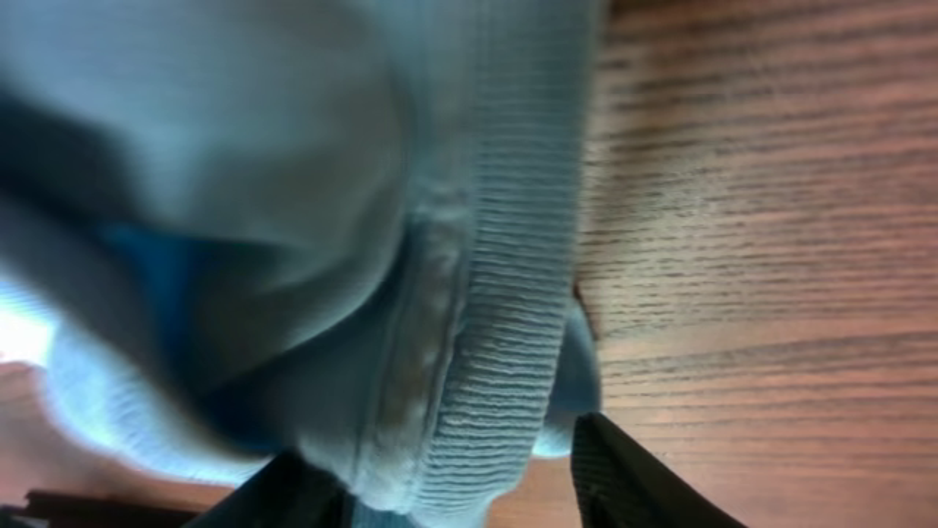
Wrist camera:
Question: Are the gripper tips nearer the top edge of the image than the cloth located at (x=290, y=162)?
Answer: No

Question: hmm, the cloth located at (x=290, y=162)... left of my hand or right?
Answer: Left

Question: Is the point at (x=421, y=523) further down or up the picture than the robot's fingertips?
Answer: Down

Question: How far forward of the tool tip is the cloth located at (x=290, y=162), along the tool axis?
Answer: 1.4 cm

